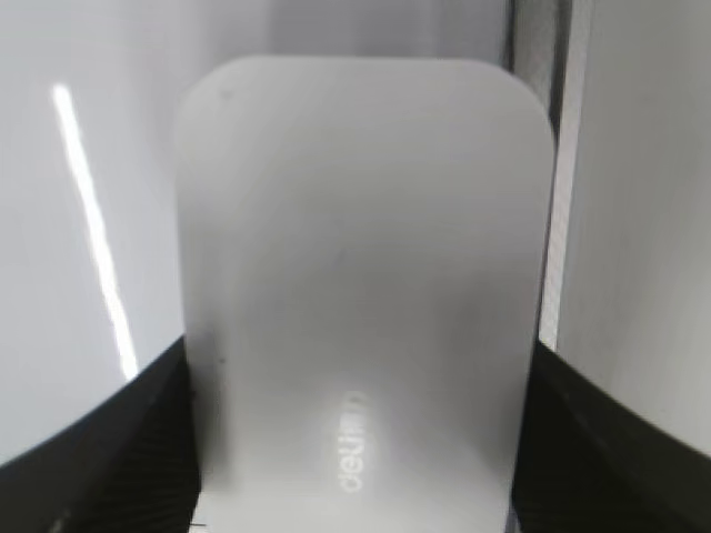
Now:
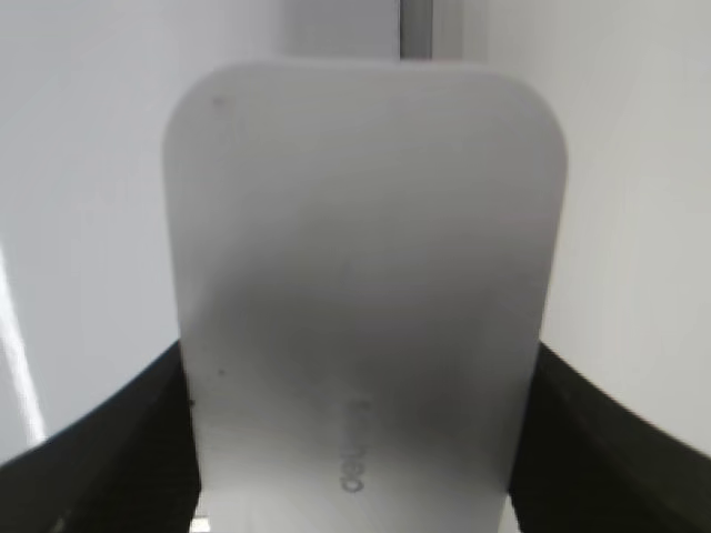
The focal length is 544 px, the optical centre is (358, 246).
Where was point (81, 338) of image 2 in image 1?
[47, 257]
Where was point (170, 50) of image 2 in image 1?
out of view
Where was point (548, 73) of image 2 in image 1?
out of view
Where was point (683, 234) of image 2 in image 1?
out of view
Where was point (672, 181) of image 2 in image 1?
out of view
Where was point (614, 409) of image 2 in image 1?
on the gripper
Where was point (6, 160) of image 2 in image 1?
out of view
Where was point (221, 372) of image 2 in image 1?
moved
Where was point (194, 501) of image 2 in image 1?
on the gripper
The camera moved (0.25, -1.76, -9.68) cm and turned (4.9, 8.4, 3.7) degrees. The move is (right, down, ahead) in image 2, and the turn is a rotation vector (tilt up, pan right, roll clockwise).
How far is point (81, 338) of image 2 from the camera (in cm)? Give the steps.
Same point in image 1: (47, 257)
Lens distortion: small
Corrected for the turn = (47, 257) rotated by (-4.9, -8.4, -3.7) degrees = (-69, 333)
Disparity in x = -69 − 81 = -150 px
Pixels from centre = -69 − 358 = -427 px
Depth = (focal length × move right − pixels from centre × move ahead) / disparity = (544 × 0.25 − (-427) × (-9.68)) / (-150) = (136 − 4133.36) / (-150) = -3997.36 / (-150) = 26.6 cm
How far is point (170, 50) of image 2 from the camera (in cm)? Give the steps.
Same point in image 1: out of view, so can't triangulate
Depth ≈ 23.2 cm
